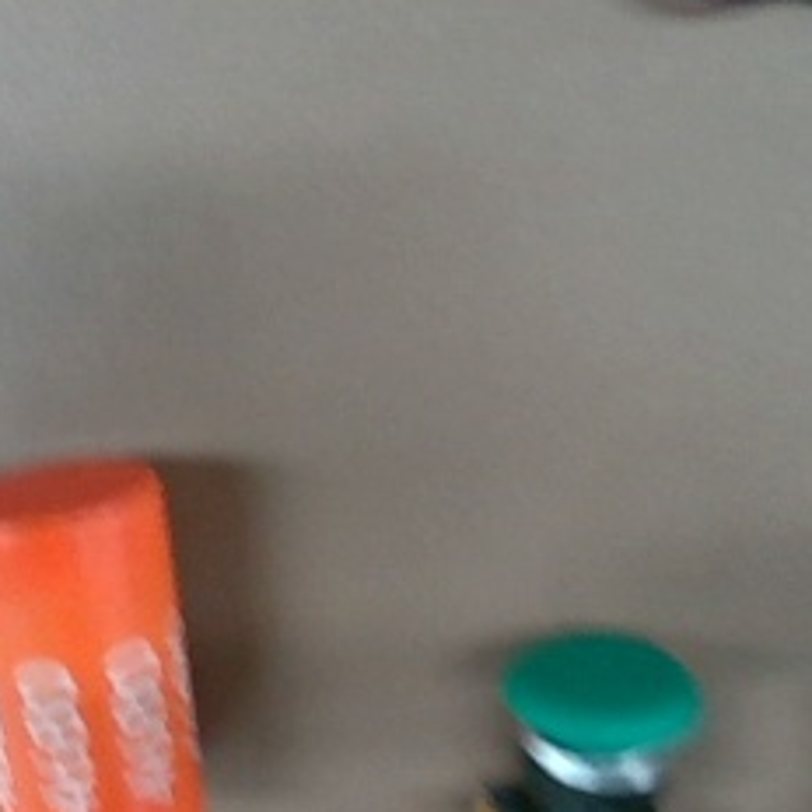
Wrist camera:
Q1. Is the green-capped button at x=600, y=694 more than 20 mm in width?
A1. yes

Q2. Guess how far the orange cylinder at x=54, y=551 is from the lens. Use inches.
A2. 10.2 in

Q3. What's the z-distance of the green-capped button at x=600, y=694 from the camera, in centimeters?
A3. 26.5 cm

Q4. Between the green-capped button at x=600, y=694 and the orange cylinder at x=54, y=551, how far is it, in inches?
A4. 4.3 in

